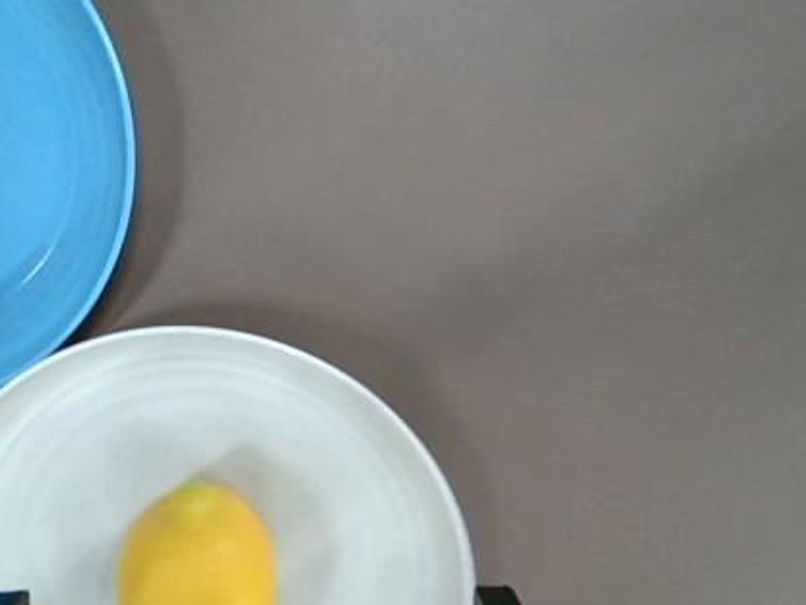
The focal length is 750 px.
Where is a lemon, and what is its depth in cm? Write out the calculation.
Location: (194, 594)
Endpoints: (117, 596), (276, 596)
Span in pixels = 276 − 117 = 159 px
Real span ≈ 5.7 cm
Depth = focal length × real span ÷ span in pixels = 750 × 5.7 ÷ 159 = 26.9 cm
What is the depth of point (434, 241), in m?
0.296
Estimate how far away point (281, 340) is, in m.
0.305
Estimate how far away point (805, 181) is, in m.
0.286
